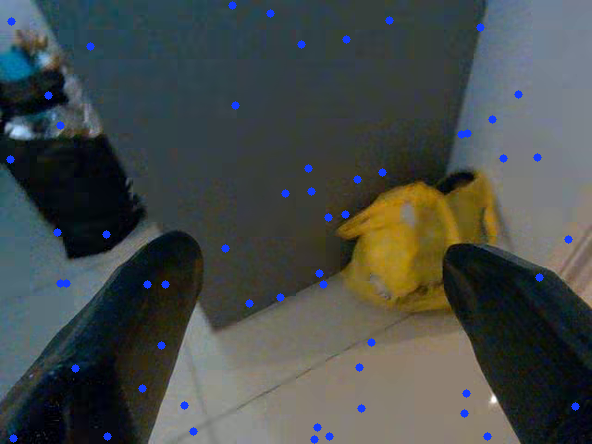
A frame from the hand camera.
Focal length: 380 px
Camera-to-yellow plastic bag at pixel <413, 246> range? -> About 0.796 metres
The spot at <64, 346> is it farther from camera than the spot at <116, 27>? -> No
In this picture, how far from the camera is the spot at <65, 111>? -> About 1.058 metres
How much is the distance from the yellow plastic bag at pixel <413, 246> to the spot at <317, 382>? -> About 0.358 metres
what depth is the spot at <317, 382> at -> About 0.819 metres
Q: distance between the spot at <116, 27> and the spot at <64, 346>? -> About 0.485 metres
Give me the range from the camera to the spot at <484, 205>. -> About 0.844 metres
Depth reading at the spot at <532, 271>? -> About 0.076 metres
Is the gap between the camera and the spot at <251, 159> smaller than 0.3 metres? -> No
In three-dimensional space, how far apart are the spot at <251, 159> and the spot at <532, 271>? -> About 0.592 metres
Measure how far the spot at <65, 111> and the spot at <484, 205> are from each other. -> About 1.124 metres
